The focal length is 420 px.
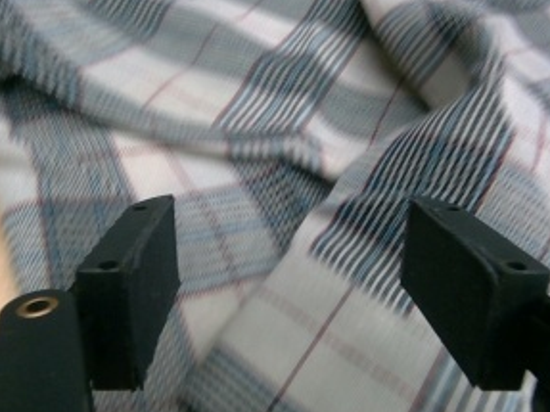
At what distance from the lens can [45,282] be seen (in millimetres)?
113

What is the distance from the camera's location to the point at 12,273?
0.124 m

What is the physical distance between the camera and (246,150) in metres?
0.159

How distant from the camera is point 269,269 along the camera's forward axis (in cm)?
13.7

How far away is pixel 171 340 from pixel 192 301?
1.3 cm

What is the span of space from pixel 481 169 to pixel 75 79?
146 millimetres

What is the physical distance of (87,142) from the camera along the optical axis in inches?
5.89

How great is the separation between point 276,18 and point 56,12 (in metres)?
0.109

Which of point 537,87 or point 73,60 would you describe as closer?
point 73,60

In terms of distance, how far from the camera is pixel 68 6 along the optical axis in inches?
7.31

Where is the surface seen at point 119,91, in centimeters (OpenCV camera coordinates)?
(-6.3, -4.6, 16.3)

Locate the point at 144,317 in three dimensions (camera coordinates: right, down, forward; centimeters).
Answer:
(-2.4, 2.0, 7.4)

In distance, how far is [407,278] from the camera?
96 mm

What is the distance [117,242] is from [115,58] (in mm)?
127

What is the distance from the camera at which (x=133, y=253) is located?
0.241 ft

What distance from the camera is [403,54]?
19.8cm

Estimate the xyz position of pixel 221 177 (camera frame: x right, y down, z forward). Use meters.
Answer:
(-0.020, -0.011, 0.154)

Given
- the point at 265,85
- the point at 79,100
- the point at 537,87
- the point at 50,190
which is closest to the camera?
the point at 50,190

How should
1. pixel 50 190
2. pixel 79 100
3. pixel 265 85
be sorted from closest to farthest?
pixel 50 190
pixel 79 100
pixel 265 85

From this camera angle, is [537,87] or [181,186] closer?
[181,186]

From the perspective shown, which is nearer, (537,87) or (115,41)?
(115,41)

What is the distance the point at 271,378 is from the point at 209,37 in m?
0.154

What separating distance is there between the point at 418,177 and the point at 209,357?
0.273ft
